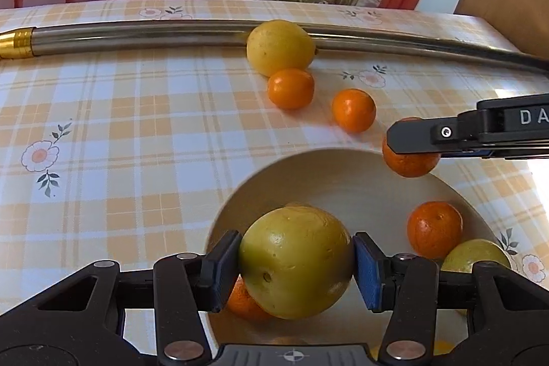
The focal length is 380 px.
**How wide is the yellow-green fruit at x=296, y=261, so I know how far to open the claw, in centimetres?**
4.0

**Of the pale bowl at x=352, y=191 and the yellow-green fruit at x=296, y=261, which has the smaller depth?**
yellow-green fruit

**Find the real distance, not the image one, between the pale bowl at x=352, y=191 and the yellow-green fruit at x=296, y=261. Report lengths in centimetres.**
14.8

